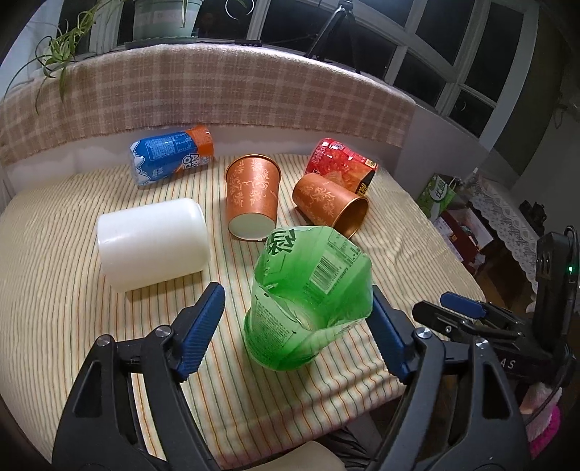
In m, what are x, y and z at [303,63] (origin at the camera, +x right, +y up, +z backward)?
(0.022, 0.272, -0.290)

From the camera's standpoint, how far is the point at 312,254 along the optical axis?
13.3 cm

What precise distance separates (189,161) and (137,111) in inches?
4.96

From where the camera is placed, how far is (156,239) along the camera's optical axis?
0.502ft

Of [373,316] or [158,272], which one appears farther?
[158,272]

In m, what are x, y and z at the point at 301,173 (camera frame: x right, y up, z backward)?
(0.019, 0.100, -0.389)

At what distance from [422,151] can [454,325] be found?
0.601m

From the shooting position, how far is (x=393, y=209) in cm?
38.4

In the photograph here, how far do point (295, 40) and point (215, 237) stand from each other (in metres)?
1.069

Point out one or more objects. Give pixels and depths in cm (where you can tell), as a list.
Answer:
- checked backrest (217, 91): 28.0 cm
- blue can (170, 157): 26.2 cm
- green cut-off bottle cup (308, 300)
- white cup (152, 242): 15.1 cm
- red snack cup (340, 161): 30.6 cm
- striped cloth (54, 290)

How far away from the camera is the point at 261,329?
111 millimetres

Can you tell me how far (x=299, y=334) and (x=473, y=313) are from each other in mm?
210

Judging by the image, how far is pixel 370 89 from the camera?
1.177 ft

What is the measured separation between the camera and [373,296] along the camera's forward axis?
0.102 metres

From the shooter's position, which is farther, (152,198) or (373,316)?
(152,198)

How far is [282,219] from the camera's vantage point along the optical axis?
0.298 metres

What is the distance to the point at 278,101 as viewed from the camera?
33.1 cm

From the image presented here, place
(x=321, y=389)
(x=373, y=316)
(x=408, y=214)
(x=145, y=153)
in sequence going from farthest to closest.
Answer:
1. (x=408, y=214)
2. (x=145, y=153)
3. (x=321, y=389)
4. (x=373, y=316)
